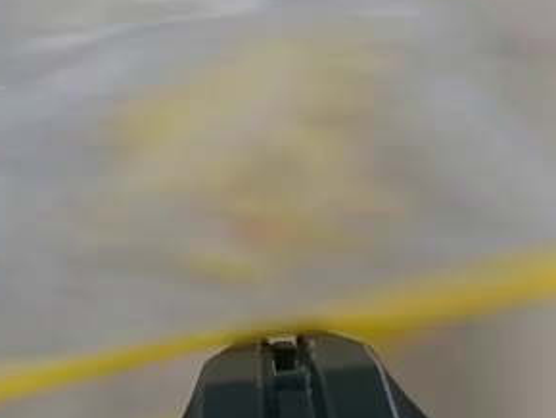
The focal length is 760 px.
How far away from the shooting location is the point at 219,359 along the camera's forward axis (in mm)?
81

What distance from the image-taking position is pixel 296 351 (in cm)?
8.2

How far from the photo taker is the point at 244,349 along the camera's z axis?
8.2 centimetres

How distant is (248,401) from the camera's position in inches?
2.78

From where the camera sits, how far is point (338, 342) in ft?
0.271
